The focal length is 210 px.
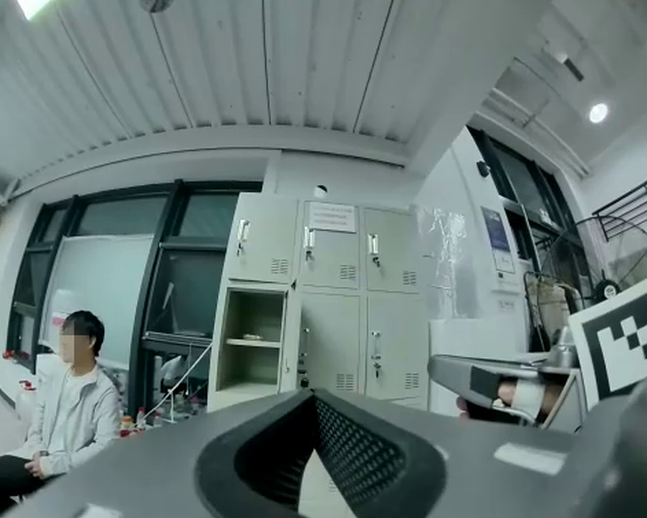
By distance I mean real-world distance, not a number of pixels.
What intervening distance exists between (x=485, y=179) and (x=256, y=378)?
9.893 ft

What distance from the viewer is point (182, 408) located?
1.34 meters

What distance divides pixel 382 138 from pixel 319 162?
2.121ft

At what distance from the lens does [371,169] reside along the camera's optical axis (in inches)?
70.78

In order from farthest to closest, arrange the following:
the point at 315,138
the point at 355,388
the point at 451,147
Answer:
the point at 451,147 > the point at 315,138 > the point at 355,388

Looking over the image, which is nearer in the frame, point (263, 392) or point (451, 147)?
point (263, 392)

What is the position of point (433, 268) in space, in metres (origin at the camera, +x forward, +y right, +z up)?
(1.038, 0.586, -0.039)

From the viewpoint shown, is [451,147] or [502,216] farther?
[451,147]

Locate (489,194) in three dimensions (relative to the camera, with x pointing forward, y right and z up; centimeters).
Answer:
(198.7, 185.5, 78.8)

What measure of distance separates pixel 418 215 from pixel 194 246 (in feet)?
5.50

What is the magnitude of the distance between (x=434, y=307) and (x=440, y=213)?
586 millimetres

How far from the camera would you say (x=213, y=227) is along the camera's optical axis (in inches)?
72.69

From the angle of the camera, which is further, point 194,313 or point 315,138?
point 315,138

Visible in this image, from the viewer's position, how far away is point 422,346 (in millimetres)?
798

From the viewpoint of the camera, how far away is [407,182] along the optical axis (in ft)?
5.92

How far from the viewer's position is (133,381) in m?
1.08

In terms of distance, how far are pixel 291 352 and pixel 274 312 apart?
707 mm

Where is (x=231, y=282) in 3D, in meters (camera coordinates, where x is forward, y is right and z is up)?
(0.810, -0.381, -0.090)

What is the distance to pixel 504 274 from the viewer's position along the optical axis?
1.60 meters

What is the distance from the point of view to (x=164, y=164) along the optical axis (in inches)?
63.37

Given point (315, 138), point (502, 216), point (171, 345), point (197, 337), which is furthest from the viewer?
point (502, 216)

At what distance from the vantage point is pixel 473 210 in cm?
182.1

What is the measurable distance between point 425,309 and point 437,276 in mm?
257
